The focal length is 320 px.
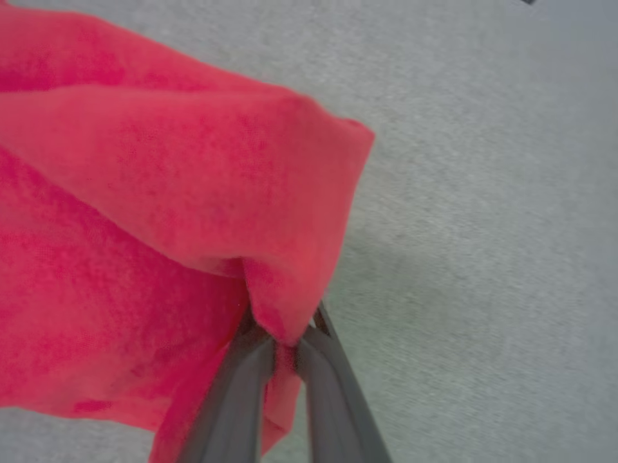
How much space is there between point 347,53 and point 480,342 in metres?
0.170

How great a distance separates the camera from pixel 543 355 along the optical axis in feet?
0.572

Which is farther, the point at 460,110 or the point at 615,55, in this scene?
the point at 615,55

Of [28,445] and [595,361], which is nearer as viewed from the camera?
[28,445]

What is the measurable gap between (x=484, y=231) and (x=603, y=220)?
0.087m

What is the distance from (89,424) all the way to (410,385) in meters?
0.152

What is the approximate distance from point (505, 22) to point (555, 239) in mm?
144

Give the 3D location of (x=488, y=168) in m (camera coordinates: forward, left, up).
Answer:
(0.186, -0.099, 0.035)

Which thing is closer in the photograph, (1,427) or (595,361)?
(1,427)

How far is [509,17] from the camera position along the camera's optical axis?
224 millimetres

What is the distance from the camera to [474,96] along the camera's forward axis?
0.195 meters

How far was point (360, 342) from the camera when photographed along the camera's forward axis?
15.3 cm

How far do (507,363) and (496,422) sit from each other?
3.1 centimetres

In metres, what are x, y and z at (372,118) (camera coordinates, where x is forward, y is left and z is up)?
(0.175, -0.033, 0.060)

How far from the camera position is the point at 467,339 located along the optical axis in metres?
0.165

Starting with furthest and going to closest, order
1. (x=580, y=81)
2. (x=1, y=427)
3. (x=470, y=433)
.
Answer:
(x=580, y=81)
(x=470, y=433)
(x=1, y=427)

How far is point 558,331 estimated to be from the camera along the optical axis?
179mm

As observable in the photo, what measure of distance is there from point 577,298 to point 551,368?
0.043m

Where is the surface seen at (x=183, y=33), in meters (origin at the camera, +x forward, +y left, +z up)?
(0.162, 0.064, 0.101)

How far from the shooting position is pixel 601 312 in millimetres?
189

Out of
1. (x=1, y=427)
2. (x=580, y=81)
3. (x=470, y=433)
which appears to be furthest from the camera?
(x=580, y=81)

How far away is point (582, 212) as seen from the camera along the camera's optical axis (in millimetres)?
197

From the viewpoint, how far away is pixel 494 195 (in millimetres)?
184
